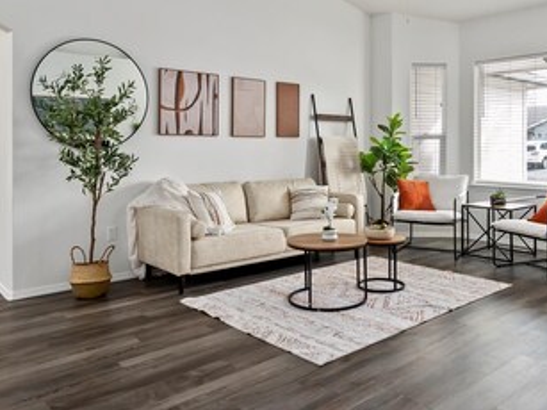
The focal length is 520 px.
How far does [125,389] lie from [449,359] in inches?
70.2

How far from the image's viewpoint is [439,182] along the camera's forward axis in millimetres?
6321

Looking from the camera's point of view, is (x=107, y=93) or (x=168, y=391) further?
(x=107, y=93)

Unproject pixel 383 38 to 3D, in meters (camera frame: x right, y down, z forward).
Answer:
(1.51, -2.27, 6.74)

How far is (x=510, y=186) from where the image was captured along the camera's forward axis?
21.0 ft

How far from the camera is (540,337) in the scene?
3335 millimetres

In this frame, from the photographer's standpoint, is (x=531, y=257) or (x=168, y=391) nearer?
(x=168, y=391)

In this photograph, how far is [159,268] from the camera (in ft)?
16.0

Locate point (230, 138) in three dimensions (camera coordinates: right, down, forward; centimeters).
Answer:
(-44, -75, 574)

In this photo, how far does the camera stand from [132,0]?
16.1ft

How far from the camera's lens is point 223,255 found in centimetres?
479

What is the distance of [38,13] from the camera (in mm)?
4468

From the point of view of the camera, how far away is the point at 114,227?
5062mm

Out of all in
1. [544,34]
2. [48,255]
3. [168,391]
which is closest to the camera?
[168,391]

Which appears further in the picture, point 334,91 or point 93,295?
point 334,91

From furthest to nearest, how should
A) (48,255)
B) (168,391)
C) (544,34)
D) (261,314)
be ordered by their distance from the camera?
(544,34)
(48,255)
(261,314)
(168,391)

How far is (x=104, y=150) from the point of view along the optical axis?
4.52 metres

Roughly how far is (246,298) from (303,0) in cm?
375

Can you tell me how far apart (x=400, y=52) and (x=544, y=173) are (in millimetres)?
2437

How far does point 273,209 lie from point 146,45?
2.11 m

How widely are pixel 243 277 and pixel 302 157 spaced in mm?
1889

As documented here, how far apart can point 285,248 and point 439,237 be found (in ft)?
8.20

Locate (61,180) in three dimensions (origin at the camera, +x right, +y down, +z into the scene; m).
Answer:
(-1.78, -0.24, 4.74)
